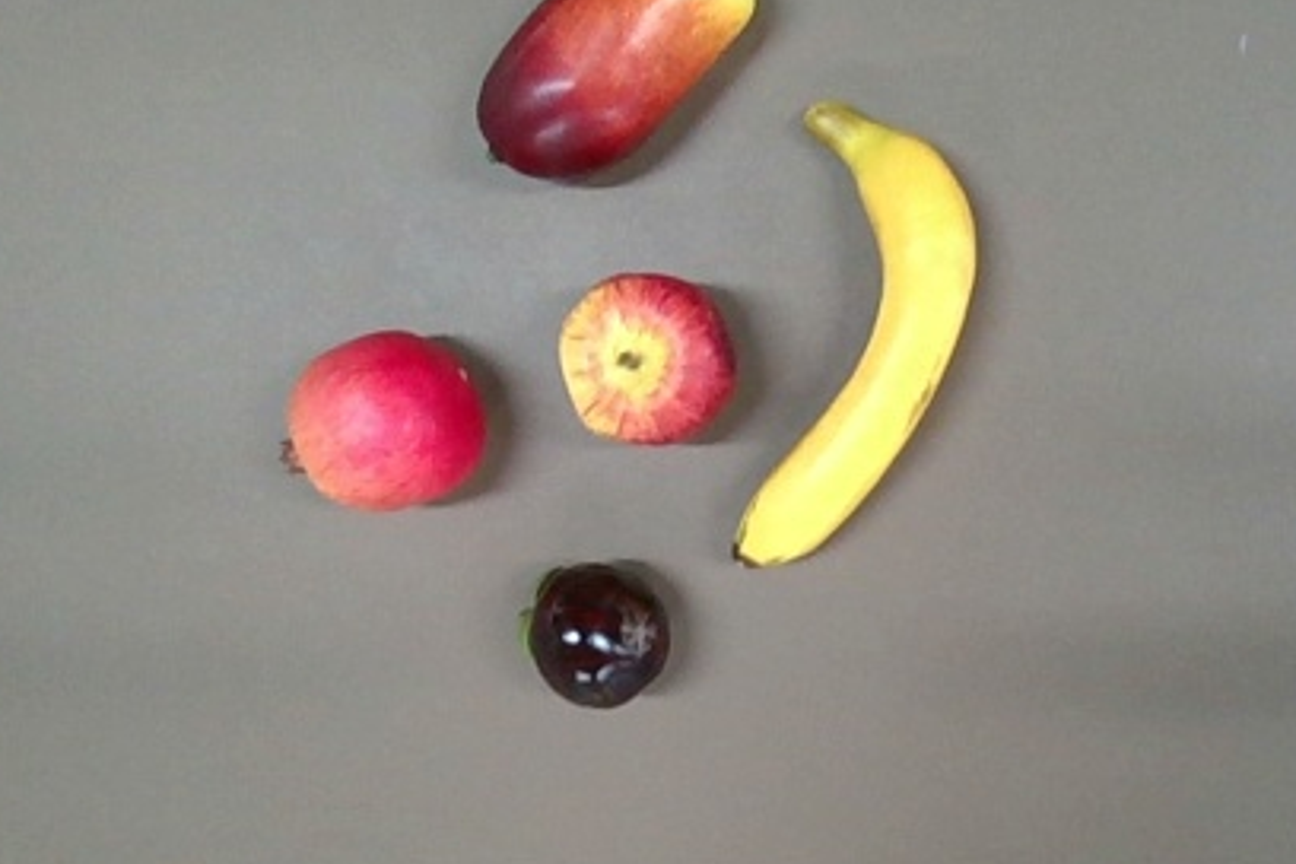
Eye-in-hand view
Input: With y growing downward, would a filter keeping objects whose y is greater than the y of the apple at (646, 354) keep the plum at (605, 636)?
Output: yes
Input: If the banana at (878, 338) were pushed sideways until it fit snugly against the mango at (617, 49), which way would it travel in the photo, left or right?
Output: left
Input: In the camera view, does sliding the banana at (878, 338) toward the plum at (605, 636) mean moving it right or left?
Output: left
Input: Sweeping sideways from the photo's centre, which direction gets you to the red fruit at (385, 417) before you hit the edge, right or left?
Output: left
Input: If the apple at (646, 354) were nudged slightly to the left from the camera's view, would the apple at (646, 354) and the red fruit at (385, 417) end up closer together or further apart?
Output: closer together
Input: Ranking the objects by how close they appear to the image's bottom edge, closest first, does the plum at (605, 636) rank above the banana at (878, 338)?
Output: yes
